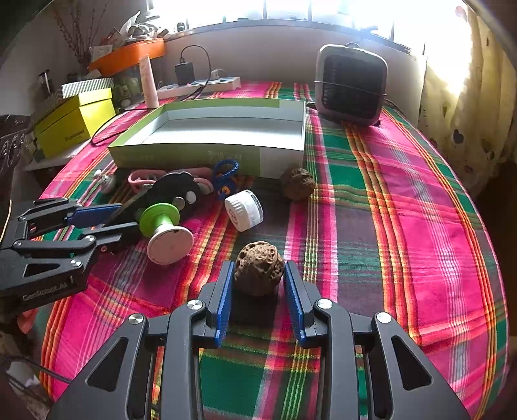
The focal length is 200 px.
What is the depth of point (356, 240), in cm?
14.0
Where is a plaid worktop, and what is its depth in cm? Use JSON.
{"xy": [404, 242], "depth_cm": 13.5}
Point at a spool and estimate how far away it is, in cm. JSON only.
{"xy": [165, 233], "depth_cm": 11.2}
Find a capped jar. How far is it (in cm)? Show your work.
Position in the image: (244, 210)
Opposite edges: (236, 193), (252, 227)
Size in pixels = √((252 − 236)² + (227 − 193)²) = 38 px
True size ≈ 2.6 cm
Depth = focal length × true size ÷ size in pixels = 200 × 2.6 ÷ 38 = 13.7 cm
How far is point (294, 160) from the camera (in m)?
0.164
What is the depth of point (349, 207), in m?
0.162
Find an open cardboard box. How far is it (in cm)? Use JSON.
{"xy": [207, 129], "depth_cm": 26.3}
